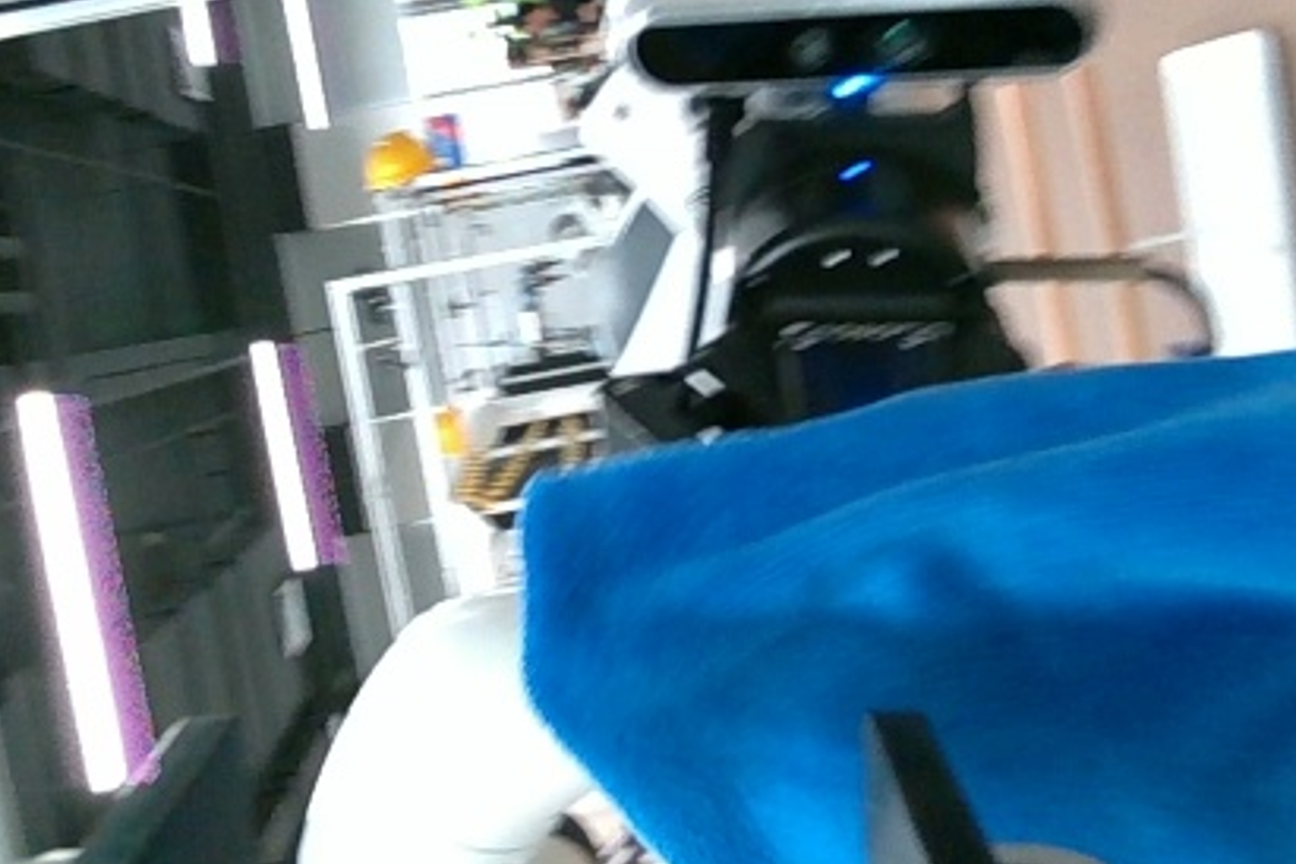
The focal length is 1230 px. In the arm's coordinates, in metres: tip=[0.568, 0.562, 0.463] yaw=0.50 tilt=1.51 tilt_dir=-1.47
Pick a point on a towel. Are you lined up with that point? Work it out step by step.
Towel: at (1168, 591)
Spot straight below the gripper: (1152, 637)
Error right in the image ~ -0.006 m
Error up in the image ~ -0.001 m
Image right, in the arm's axes = (cos(yaw), sin(yaw)) = (cos(0.50), sin(0.50)) = (0.878, 0.479)
Image up, in the arm's axes = (-sin(yaw), cos(yaw)) = (-0.479, 0.878)
Move = error right * image right + error up * image up = -0.006 * (0.878, 0.479) + (-0.001) * (-0.479, 0.878) = (-0.005, -0.004) m
New position = tip + move = (0.568, 0.562) + (-0.005, -0.004) = (0.563, 0.558) m
Length of the move = sqrt((-0.005)**2 + (-0.004)**2) = 0.006 m
Lined up (within 0.02 m)? 0.006 < 0.02, so yes
